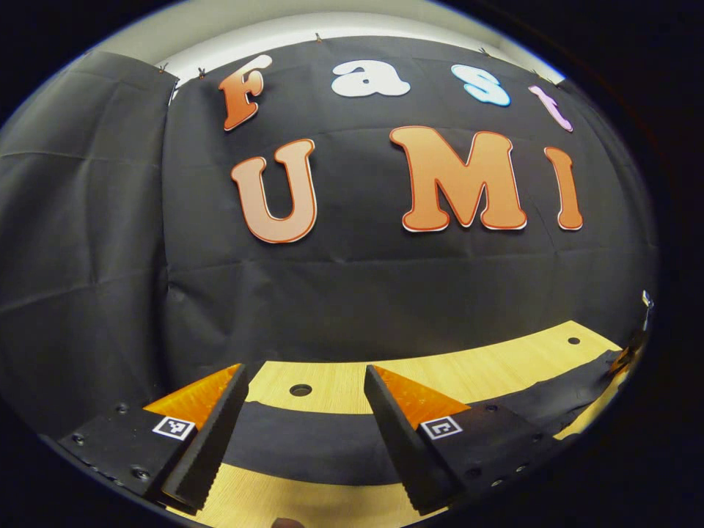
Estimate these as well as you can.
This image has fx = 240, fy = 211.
camera to the table at x=482, y=367 distance pls
Measure in inches. Tell me briefly. Answer: 15.4 in, roughly.
Camera-to-pixel x=244, y=313 range? Measure in inches. Tell me briefly. Answer: About 21.7 in.
Quick check: how far is pixel x=244, y=313 from the table at x=482, y=367? Measure in inches. Tell me briefly. Answer: That's roughly 23.3 in.
Are the camera and pixel x=154, y=290 more than 10 in apart? Return a boolean. Answer: True
Let me check the distance from pixel x=354, y=259 to pixel x=307, y=141. Measure in inches. Tell me briefly. Answer: ~13.2 in
